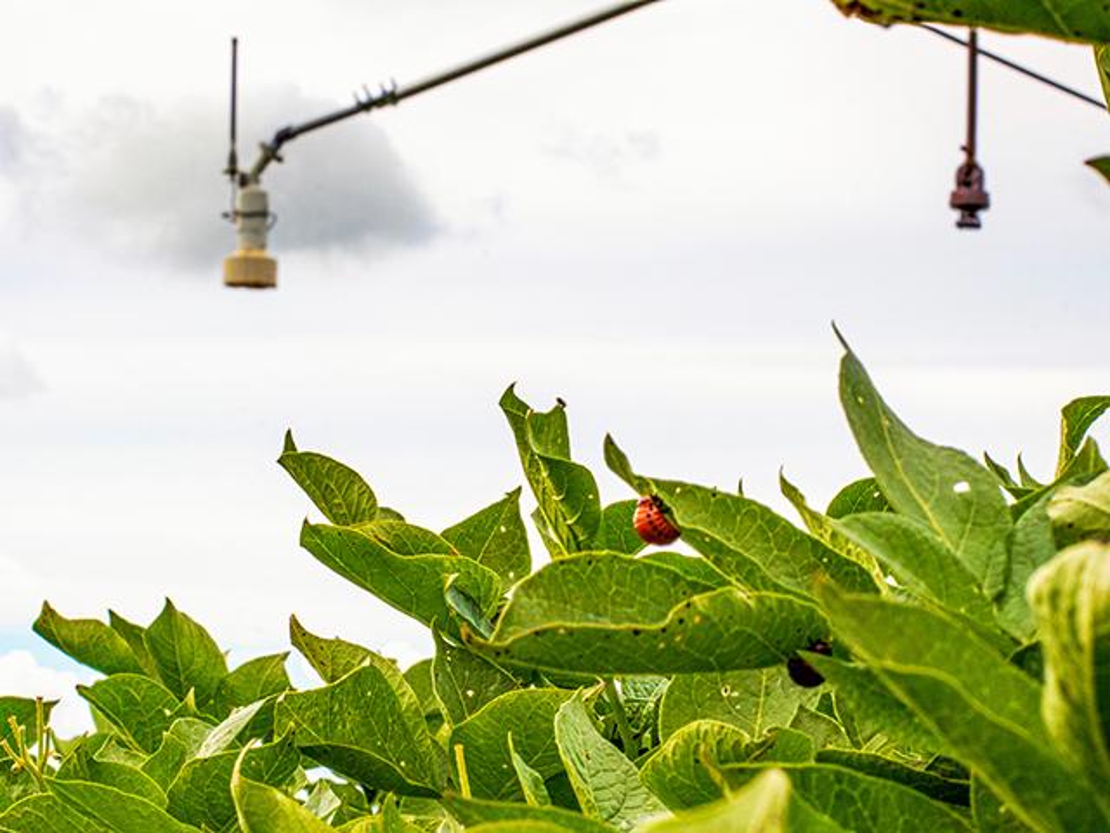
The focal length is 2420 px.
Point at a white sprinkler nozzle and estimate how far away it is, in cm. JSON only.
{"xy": [252, 243], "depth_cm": 398.7}
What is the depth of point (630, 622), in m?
0.973
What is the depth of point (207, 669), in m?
1.100
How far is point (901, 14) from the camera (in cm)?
97.1
